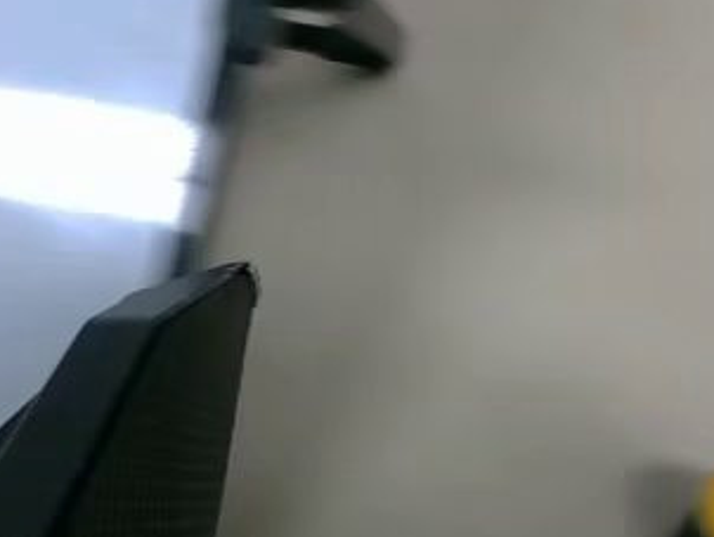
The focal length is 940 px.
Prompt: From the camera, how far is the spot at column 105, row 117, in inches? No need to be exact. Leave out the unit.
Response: 6

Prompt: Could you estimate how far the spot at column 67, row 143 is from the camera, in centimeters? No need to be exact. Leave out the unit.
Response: 15

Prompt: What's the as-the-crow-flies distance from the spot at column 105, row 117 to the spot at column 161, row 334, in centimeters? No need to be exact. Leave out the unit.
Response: 8

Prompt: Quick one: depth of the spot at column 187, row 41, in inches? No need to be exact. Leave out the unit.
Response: 6

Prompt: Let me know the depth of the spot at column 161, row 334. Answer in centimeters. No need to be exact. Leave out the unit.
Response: 8

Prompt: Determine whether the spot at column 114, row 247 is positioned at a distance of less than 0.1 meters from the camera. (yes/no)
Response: No

